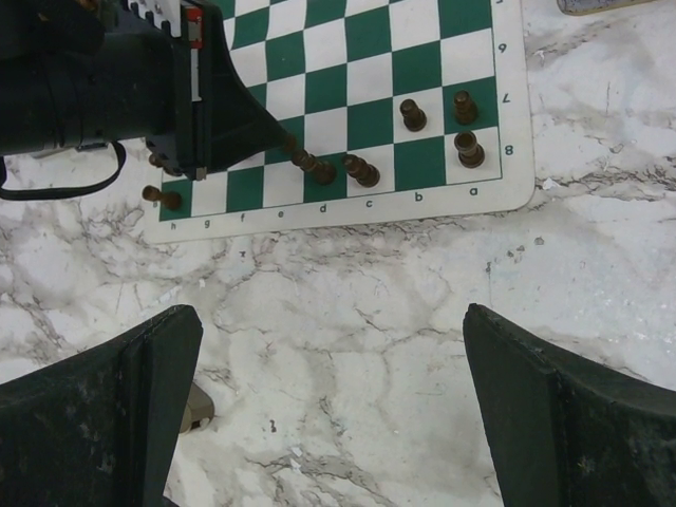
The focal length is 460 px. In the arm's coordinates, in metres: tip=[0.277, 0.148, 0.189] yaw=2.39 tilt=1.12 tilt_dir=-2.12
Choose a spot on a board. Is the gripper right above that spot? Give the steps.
Board: at (332, 57)
Spot straight below the gripper: (441, 334)
Gap right in the image ≈ -0.074 m
Gap up in the image ≈ 0.220 m
Image right, in the arm's axes = (cos(yaw), sin(yaw)) = (cos(2.39), sin(2.39)) = (-0.731, 0.683)
Image up, in the arm's axes = (-sin(yaw), cos(yaw)) = (-0.683, -0.731)
Move = gap right × image right + gap up × image up = -0.074 × (-0.731, 0.683) + 0.220 × (-0.683, -0.731) = (-0.096, -0.211) m
New position = tip + move = (0.277, 0.148) + (-0.096, -0.211) = (0.181, -0.063) m
Distance to move = √((-0.096)² + (-0.211)²) = 0.232 m
Lined up (within 0.02 m)? 0.232 ≥ 0.02, so no
